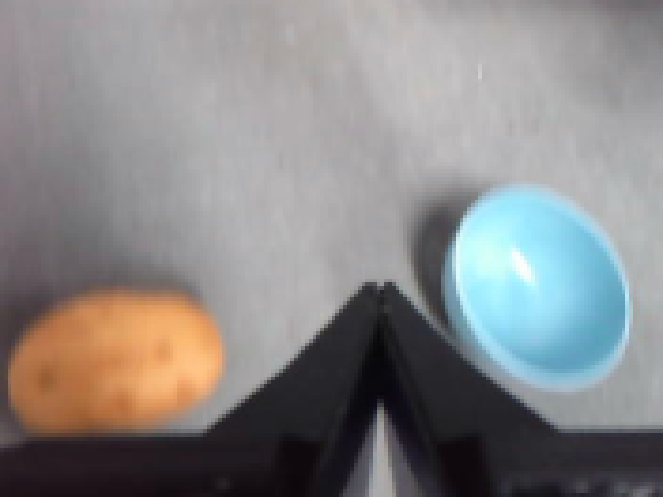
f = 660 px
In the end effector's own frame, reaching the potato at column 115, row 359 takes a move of 12cm to the left, 11cm down and 14cm forward.
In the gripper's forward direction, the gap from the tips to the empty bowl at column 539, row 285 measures 29cm.
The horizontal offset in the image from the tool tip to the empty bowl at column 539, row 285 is 11cm to the right.
